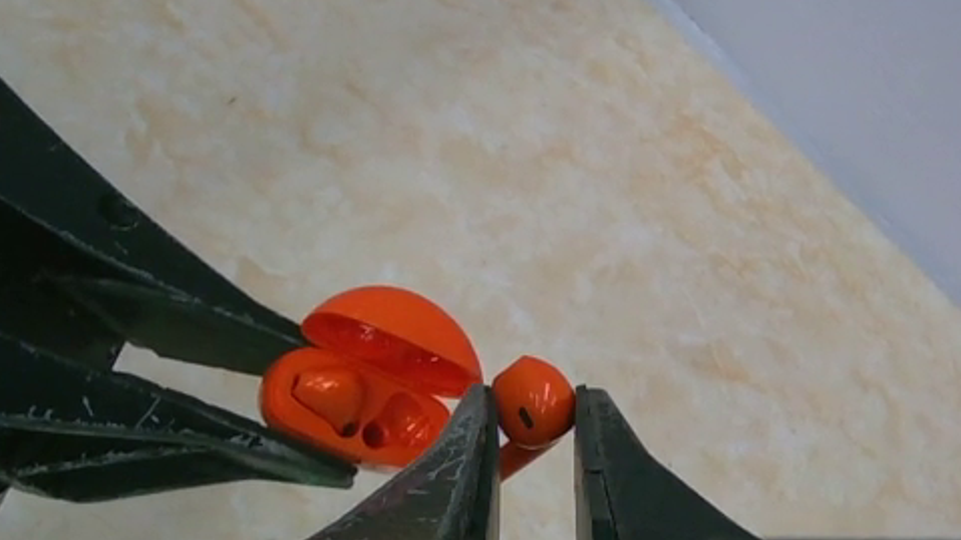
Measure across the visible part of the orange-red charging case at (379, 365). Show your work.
Actual size ≈ 4.3 cm
Edges: (317, 444), (431, 301)
Size in the image = √((431 − 317)² + (444 − 301)²) = 183 px
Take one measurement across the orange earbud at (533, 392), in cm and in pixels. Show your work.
Actual size ≈ 1.8 cm
Edges: (530, 355), (539, 455)
Size in the image = √((539 − 530)² + (455 − 355)²) = 100 px
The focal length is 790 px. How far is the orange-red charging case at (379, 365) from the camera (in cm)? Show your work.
Distance from the camera = focal length × actual size ÷ size in the image = 790 × 4.3 ÷ 183 = 18.6 cm
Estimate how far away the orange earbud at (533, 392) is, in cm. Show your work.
Distance from the camera = focal length × actual size ÷ size in the image = 790 × 1.8 ÷ 100 = 14.2 cm
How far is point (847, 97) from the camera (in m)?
0.681
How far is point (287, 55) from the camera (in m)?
0.543
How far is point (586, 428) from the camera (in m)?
0.118
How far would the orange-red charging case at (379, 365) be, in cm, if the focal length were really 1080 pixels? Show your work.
Distance from the camera = focal length × actual size ÷ size in the image = 1080 × 4.3 ÷ 183 = 25.4 cm
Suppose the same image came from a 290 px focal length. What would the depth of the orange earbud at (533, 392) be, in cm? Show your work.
Distance from the camera = focal length × actual size ÷ size in the image = 290 × 1.8 ÷ 100 = 5.2 cm
